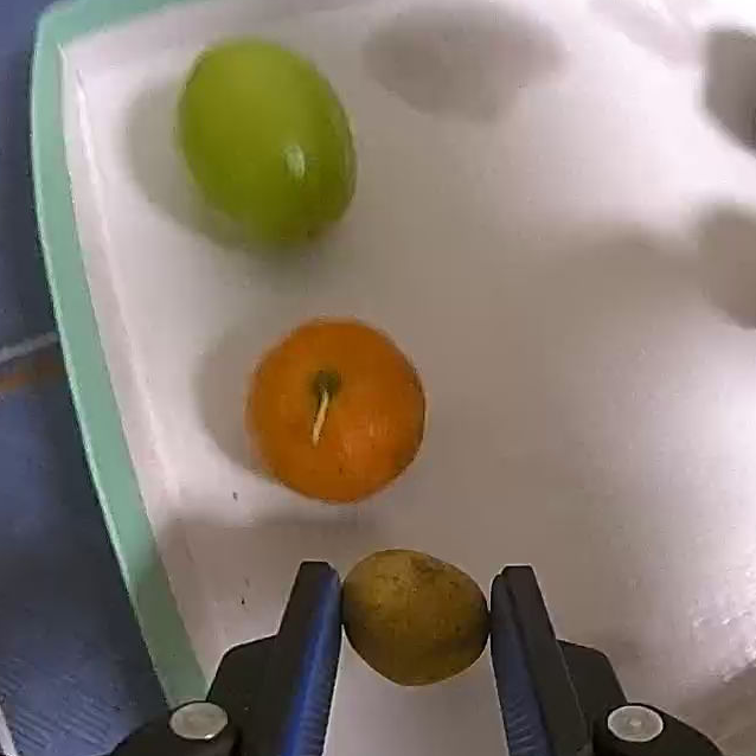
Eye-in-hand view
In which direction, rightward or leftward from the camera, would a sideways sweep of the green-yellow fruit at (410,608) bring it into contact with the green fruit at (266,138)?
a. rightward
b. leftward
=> b
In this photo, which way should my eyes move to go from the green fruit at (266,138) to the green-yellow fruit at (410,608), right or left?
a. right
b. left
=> a
